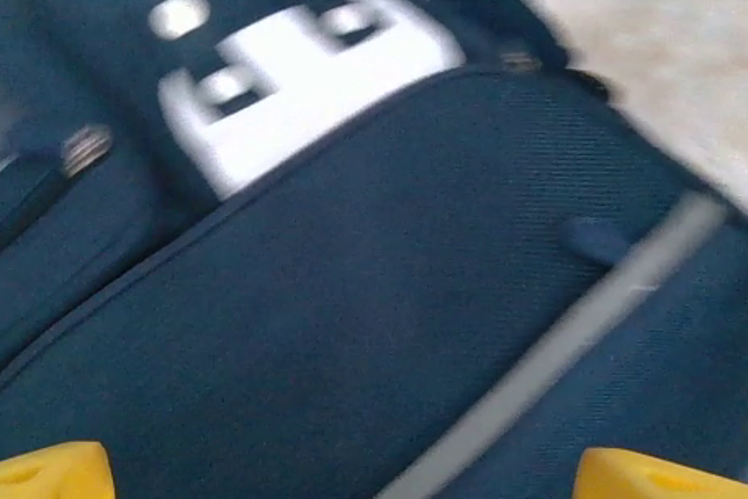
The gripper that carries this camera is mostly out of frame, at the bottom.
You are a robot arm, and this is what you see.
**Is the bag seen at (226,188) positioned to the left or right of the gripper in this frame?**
Left

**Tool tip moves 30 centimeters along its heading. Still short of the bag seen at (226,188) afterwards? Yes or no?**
No

